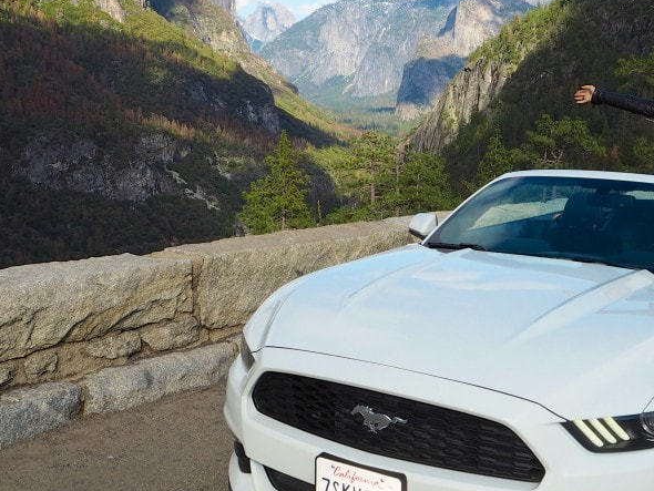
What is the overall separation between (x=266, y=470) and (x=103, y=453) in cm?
144

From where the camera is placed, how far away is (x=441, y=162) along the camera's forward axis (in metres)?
59.7

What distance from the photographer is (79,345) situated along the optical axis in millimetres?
4339

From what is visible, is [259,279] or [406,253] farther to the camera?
[259,279]

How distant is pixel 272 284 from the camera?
17.1ft

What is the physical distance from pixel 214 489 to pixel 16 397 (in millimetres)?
1226

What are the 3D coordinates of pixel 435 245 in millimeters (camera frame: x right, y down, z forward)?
(517, -1, 3737)

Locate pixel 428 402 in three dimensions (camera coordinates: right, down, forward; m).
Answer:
(0.28, 0.44, 2.21)

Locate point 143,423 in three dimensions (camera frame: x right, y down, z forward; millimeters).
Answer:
(-930, 905, 4200)

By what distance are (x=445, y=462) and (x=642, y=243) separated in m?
1.63

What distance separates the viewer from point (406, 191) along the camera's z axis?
5588 cm

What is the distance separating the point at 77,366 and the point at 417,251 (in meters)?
1.96

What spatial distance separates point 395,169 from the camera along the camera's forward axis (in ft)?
190

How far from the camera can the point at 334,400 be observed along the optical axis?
7.94 ft

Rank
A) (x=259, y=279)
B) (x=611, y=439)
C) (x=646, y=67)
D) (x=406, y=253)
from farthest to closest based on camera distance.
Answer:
1. (x=646, y=67)
2. (x=259, y=279)
3. (x=406, y=253)
4. (x=611, y=439)

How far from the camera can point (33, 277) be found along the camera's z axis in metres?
4.14

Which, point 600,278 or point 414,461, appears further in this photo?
point 600,278

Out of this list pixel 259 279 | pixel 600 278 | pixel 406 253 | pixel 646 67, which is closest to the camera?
pixel 600 278

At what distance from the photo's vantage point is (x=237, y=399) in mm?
2747

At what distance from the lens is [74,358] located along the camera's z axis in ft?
14.2

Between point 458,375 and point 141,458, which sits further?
point 141,458

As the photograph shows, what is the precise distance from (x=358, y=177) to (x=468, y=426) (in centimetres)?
5520

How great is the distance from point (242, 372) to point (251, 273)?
2290 millimetres
